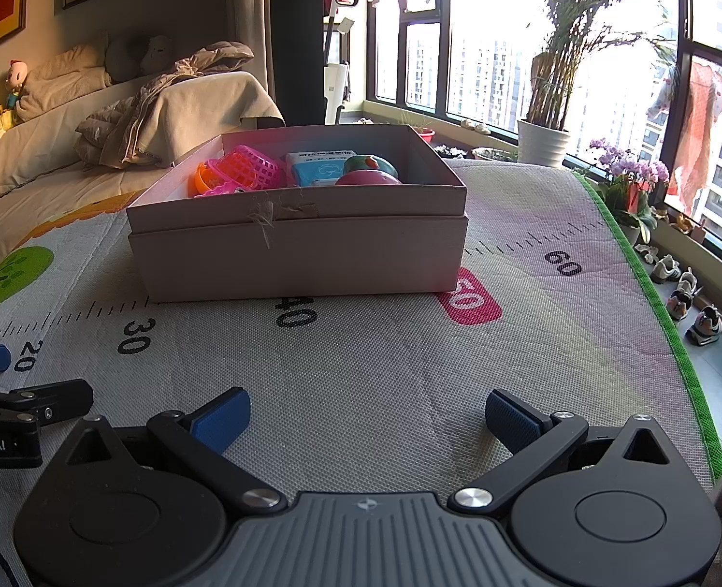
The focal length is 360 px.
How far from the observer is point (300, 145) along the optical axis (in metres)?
0.331

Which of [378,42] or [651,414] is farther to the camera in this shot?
[378,42]

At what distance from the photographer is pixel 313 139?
32.8cm

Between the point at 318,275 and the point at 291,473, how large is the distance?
0.108 metres

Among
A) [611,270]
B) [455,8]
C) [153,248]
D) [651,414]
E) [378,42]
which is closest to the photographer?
[651,414]

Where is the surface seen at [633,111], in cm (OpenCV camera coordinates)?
(141.6, -97.5, 130.3)

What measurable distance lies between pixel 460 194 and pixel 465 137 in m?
2.614

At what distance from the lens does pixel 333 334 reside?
0.618 feet

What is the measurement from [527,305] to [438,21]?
314.4cm

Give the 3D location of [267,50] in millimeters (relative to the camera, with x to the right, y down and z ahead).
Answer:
(-309, -807, 969)

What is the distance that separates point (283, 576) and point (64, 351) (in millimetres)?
225

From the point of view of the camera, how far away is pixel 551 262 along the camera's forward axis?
245 millimetres

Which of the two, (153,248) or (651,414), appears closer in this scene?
(651,414)

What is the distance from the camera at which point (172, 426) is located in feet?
0.251

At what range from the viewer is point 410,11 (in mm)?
2478

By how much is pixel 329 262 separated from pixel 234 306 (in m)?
0.066

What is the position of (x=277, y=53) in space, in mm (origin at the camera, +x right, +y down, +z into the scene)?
(-310, -888, 1097)

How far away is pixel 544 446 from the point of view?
0.069m

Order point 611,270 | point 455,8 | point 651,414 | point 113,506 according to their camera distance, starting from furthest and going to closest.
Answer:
point 455,8, point 611,270, point 651,414, point 113,506

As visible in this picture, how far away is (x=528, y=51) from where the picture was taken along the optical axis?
5.981 feet

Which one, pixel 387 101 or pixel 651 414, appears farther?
pixel 387 101

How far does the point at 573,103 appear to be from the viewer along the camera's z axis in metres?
1.484

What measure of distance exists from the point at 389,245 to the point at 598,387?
0.133 metres
